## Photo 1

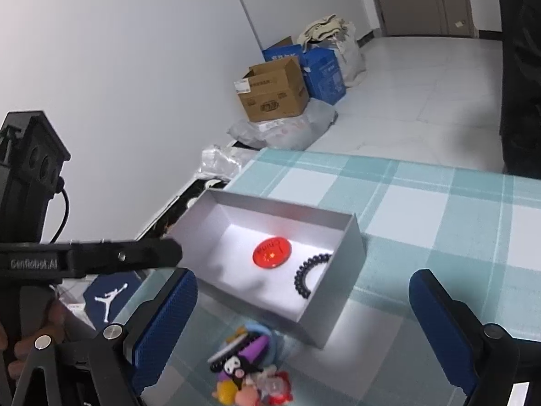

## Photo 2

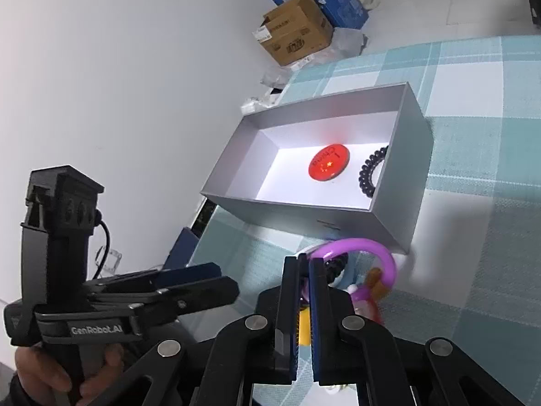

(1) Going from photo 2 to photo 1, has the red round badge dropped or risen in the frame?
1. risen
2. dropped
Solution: 2
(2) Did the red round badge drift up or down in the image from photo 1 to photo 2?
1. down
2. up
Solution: 2
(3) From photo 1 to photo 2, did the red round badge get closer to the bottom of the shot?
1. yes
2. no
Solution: 2
